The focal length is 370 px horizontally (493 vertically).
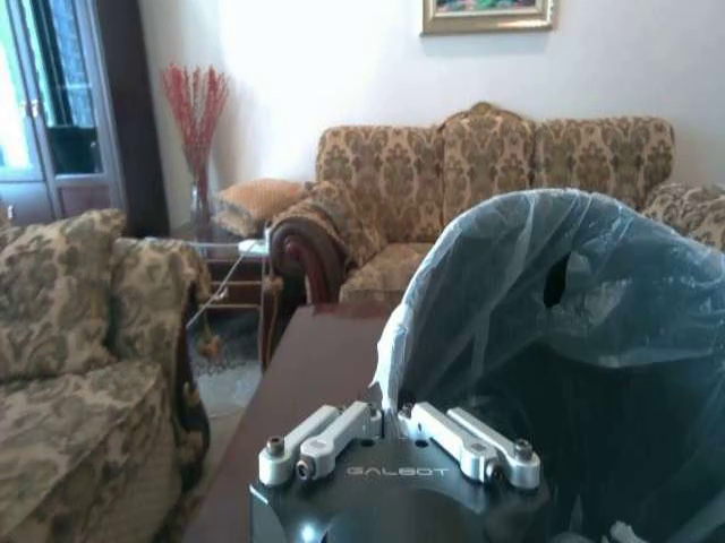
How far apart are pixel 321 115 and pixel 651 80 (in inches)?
82.80

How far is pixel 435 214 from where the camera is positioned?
2180mm

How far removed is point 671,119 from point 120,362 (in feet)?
10.128

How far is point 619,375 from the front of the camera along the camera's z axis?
286 mm

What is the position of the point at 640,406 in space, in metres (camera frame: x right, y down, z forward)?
(0.208, 0.075, 0.277)

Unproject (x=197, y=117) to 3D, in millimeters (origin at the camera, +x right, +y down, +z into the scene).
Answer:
(-1100, -774, 2394)

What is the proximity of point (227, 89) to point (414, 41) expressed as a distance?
1.261 m

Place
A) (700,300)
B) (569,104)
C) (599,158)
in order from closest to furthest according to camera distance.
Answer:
(700,300) < (599,158) < (569,104)

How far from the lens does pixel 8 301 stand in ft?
3.441

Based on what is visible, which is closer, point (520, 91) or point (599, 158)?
point (599, 158)

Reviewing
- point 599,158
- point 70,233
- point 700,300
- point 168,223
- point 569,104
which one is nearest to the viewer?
point 700,300

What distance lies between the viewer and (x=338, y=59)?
2394mm

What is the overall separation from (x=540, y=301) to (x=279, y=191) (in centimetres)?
202.1

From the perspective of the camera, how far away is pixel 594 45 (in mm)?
2278

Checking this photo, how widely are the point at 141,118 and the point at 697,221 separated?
314.9cm

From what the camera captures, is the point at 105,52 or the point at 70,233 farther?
the point at 105,52

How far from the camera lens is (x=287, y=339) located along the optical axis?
105.3cm

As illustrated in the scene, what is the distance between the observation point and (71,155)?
2239mm

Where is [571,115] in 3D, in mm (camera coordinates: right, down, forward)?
(1322, -771, 2362)

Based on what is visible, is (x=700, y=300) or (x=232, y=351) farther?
(x=232, y=351)

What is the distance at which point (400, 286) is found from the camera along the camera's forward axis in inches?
65.13

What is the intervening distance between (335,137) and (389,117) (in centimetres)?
43.8

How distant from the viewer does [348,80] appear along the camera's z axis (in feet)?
7.921
